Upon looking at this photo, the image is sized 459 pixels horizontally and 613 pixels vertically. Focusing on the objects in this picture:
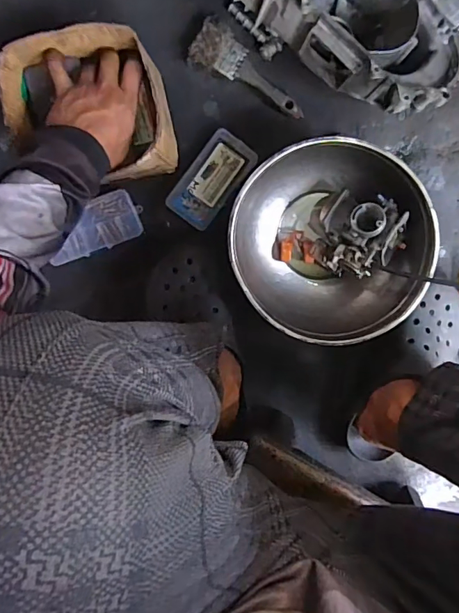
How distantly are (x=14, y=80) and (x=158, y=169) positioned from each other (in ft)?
0.573

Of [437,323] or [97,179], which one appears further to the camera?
[437,323]

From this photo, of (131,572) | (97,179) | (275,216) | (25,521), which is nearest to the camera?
(25,521)

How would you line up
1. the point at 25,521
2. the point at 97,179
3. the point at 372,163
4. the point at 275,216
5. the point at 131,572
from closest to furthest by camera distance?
the point at 25,521 < the point at 131,572 < the point at 97,179 < the point at 372,163 < the point at 275,216

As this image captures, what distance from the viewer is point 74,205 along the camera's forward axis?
1.527 ft

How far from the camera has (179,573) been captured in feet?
0.756

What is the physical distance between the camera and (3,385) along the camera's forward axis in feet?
0.624

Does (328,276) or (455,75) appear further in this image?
(328,276)

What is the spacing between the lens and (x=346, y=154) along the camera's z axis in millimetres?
579

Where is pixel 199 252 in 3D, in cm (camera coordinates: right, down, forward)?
(-3.7, -7.3, 60.6)

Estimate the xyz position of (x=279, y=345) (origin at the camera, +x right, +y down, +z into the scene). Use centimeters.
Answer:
(7.3, 5.2, 66.1)

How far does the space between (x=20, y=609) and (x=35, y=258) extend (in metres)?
0.296

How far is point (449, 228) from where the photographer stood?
634 mm

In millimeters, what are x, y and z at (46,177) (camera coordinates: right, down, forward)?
(-168, -122, 439)

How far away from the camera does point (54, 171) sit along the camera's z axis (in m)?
0.439

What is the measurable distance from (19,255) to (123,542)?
0.277 m

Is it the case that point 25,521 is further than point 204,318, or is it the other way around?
point 204,318

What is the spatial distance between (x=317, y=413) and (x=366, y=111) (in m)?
0.435

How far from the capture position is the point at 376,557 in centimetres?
43.6

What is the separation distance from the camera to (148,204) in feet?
2.092

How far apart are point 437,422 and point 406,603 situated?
193mm

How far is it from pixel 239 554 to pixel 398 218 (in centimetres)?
40.6

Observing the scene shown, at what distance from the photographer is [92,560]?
176mm
